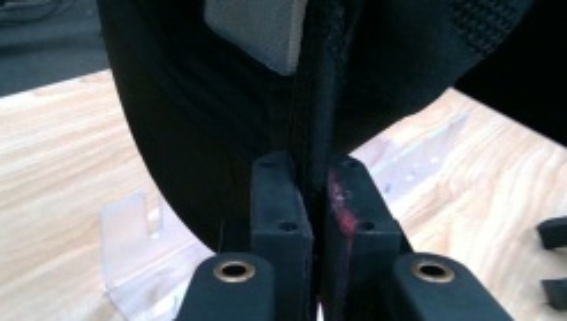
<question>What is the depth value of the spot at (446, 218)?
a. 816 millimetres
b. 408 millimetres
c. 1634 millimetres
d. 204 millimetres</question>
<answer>b</answer>
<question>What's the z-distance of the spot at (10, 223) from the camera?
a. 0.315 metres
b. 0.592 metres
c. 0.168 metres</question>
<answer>a</answer>
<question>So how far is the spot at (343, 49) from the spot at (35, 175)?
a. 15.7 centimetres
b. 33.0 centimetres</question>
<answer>b</answer>
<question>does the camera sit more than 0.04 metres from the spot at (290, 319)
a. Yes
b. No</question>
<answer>a</answer>
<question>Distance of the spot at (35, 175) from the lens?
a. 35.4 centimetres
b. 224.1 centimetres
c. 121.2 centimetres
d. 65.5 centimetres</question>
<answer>a</answer>
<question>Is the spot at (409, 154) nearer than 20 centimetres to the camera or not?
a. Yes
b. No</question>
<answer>b</answer>
